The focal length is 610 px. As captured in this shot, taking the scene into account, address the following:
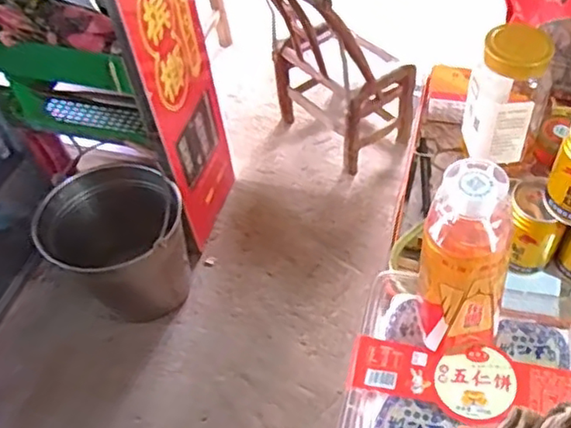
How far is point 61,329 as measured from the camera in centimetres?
141.7

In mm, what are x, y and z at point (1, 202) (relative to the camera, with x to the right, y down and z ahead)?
(-617, -14, 1533)

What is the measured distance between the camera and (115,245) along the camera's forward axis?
58.16 inches

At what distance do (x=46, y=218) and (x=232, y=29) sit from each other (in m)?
0.995

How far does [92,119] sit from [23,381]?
0.576 meters

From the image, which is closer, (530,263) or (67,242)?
(530,263)

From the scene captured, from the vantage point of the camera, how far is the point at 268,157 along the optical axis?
1.855 meters

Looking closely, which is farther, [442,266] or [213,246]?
[213,246]

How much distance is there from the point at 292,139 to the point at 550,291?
1389 mm

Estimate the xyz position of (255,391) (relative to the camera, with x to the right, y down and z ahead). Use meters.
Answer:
(-0.058, 0.400, 1.368)

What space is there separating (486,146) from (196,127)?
0.980m

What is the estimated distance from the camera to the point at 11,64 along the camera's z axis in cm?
141.6

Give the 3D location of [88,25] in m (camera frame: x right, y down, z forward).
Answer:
(-0.355, -0.347, 1.292)

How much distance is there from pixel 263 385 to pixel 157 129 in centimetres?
60.2

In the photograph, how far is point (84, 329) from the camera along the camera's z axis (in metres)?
1.430

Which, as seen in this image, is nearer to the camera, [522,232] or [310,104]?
[522,232]

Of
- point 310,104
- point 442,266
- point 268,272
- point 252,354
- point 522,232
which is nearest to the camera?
point 442,266

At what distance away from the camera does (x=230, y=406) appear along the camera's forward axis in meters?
1.351

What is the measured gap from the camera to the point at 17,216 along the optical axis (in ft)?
5.216

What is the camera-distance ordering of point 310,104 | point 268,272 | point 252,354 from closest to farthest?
1. point 252,354
2. point 268,272
3. point 310,104

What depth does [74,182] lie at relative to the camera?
1.487 m

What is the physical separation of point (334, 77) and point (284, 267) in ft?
1.782

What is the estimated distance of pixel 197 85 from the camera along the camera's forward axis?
1.519 meters
